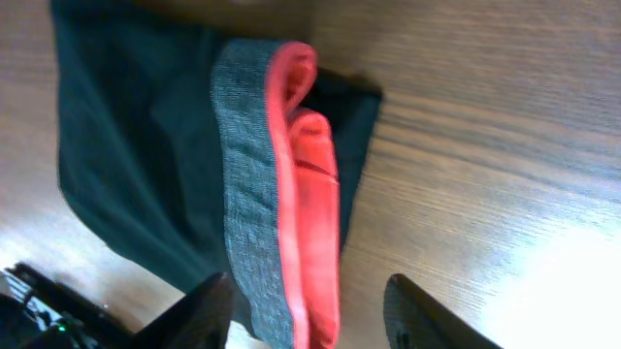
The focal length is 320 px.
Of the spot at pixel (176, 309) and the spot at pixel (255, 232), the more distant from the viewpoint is the spot at pixel (255, 232).
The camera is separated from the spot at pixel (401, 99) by 172 millimetres.
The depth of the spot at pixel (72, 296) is 476 millimetres.
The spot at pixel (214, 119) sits 177 millimetres from the camera.
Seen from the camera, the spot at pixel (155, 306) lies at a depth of 366 millimetres.
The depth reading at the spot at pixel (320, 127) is 165 millimetres.
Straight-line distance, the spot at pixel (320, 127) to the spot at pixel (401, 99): 48 millimetres.
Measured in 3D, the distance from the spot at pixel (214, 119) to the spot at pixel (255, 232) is 67 millimetres.
